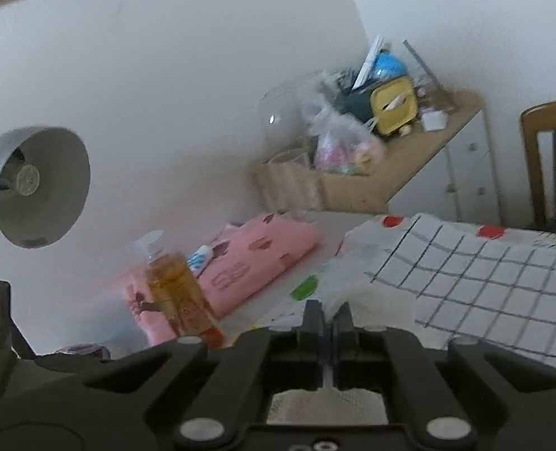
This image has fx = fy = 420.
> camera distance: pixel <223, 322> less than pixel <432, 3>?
Yes
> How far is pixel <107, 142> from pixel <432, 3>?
About 95.2 cm
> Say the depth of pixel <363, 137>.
About 89.8 cm
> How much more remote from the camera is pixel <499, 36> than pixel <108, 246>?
About 15.7 cm
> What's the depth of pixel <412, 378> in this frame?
About 7.2 cm
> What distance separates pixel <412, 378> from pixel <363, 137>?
About 87.2 cm
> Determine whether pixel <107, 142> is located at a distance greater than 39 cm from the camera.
Yes
